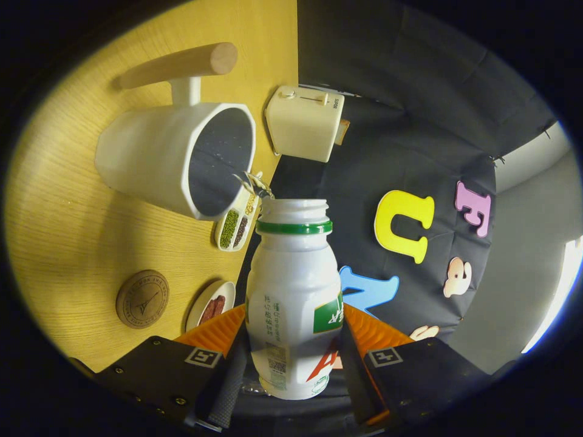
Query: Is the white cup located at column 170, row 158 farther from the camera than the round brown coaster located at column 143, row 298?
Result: no
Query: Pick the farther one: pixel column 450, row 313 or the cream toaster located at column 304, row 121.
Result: pixel column 450, row 313
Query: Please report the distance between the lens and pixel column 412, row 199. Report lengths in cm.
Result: 76.8 cm
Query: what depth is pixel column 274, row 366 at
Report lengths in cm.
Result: 9.2 cm
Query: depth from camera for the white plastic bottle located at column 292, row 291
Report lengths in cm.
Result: 8.6 cm
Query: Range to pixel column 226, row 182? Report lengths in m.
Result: 0.141 m
